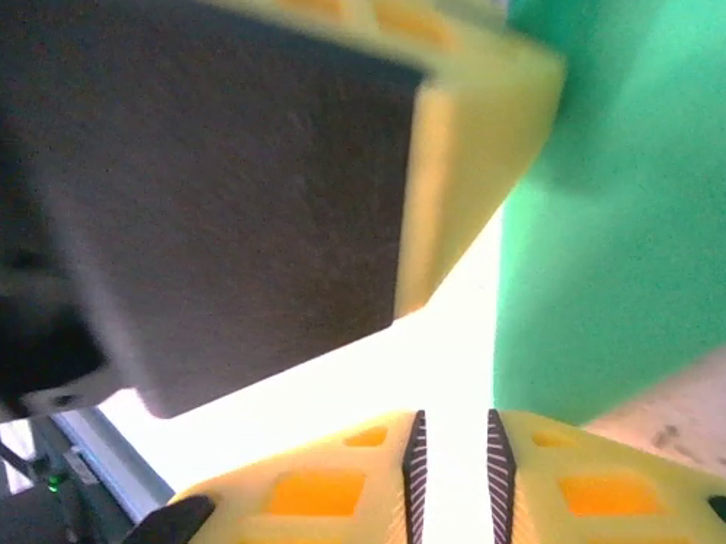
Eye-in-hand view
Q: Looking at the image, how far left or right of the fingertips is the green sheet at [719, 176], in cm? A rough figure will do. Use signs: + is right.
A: 3
